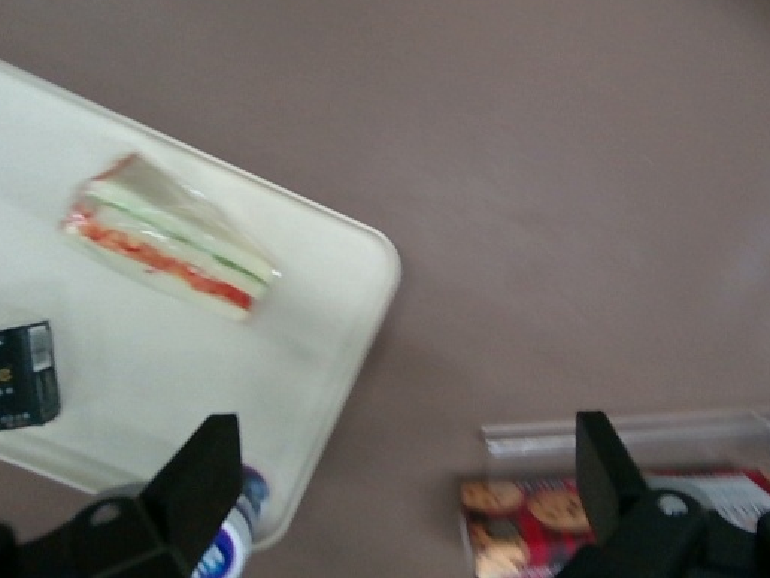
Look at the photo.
gripper pushed 5 inches where it points... still short of the biscuit box at pixel (11,365)? Format: JSON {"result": true}
Is it a move to the right to line the TCP up with the biscuit box at pixel (11,365)? Format: JSON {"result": false}
